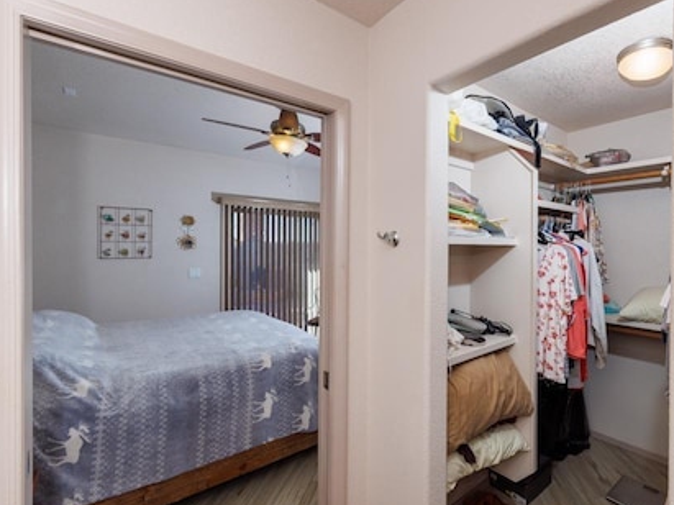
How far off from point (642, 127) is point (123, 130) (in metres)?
4.58

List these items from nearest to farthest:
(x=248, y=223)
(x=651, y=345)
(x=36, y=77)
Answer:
(x=651, y=345) → (x=36, y=77) → (x=248, y=223)

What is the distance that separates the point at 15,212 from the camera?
1040 millimetres

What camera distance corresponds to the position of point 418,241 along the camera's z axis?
4.15ft

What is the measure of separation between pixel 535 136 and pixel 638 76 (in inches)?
25.7

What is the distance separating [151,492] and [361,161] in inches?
82.6

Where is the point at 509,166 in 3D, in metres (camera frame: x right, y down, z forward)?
(0.99, -0.49, 1.85)

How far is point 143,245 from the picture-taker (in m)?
4.44

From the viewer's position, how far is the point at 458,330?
5.88ft

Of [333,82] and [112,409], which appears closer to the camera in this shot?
[333,82]

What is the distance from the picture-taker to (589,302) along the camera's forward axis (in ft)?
6.35

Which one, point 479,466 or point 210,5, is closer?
point 210,5

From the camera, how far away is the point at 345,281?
1468mm

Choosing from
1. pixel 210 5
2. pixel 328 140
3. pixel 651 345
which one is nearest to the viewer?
pixel 210 5

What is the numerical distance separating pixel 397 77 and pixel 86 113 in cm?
321

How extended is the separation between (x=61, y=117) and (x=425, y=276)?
3.80 metres

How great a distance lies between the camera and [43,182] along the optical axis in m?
4.04

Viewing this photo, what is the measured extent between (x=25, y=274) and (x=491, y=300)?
6.18 ft

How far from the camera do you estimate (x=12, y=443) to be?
104 cm

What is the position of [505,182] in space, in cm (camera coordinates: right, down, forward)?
(98, -40, 187)

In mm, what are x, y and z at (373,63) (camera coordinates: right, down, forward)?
(177, -804, 1506)

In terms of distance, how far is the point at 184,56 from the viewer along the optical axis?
120 centimetres

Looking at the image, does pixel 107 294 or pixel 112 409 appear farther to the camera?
pixel 107 294
